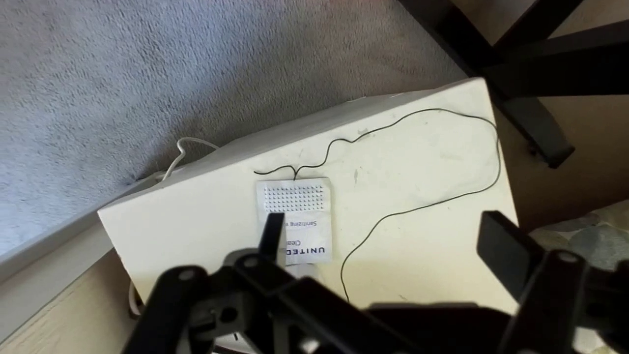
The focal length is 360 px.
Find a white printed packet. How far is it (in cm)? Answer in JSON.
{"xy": [298, 198], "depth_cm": 31.5}
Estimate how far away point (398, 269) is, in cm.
34.2
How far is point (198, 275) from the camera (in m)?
0.106
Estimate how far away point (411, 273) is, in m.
0.344
